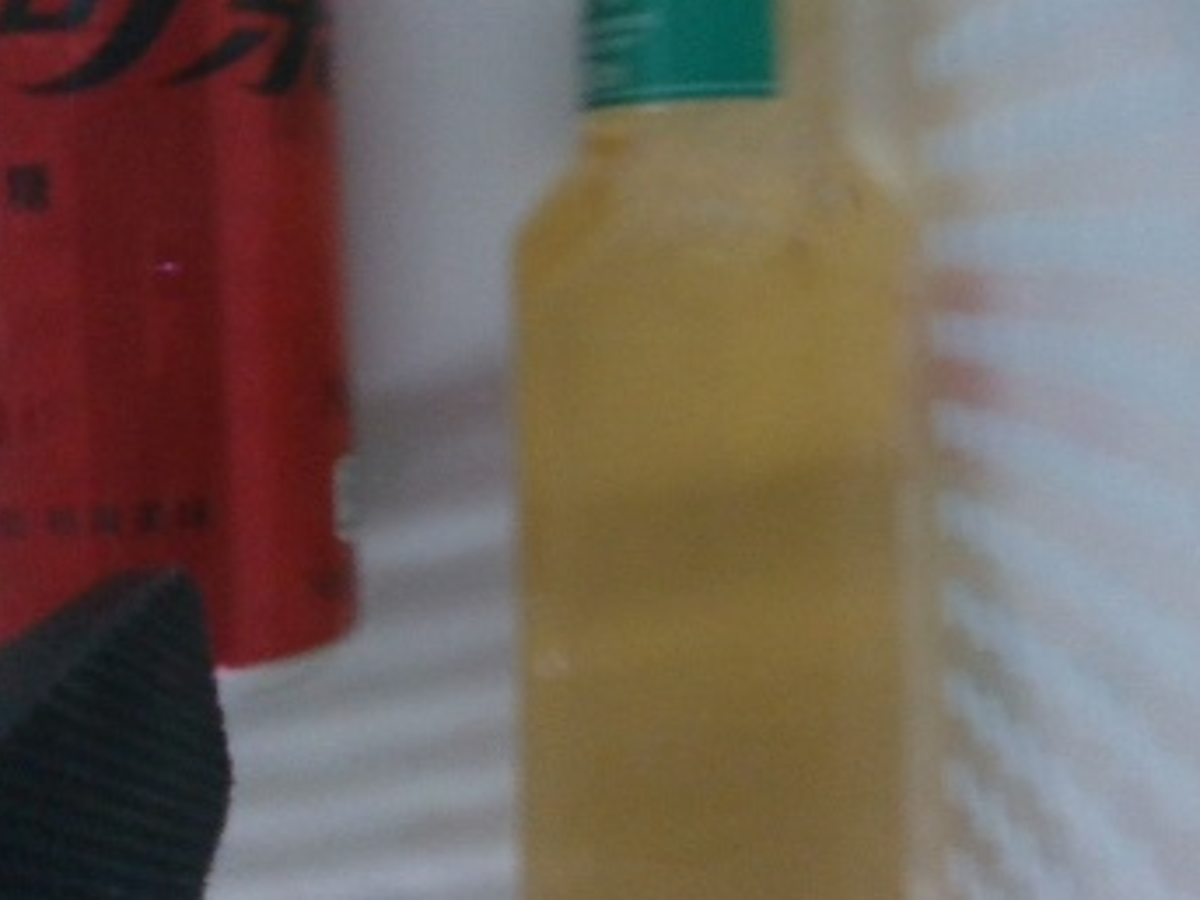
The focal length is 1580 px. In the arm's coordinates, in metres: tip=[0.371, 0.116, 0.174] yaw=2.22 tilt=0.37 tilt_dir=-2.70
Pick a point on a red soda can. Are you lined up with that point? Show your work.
Red soda can: pixel (134, 166)
Where the gripper would land: (745, 468)
Error right in the image ~ -0.081 m
Error up in the image ~ 0.047 m
Image right, in the arm's axes = (cos(yaw), sin(yaw)) = (cos(2.22), sin(2.22)) = (-0.605, 0.797)
Image up, in the arm's axes = (-sin(yaw), cos(yaw)) = (-0.797, -0.605)
Move = error right * image right + error up * image up = -0.081 * (-0.605, 0.797) + 0.047 * (-0.797, -0.605) = (0.012, -0.093) m
Target = tip + move = (0.371, 0.116) + (0.012, -0.093) = (0.383, 0.023) m
Length of the move = sqrt(0.012**2 + (-0.093)**2) = 0.094 m
Lined up (within 0.02 m)? 0.094 >= 0.02, so no
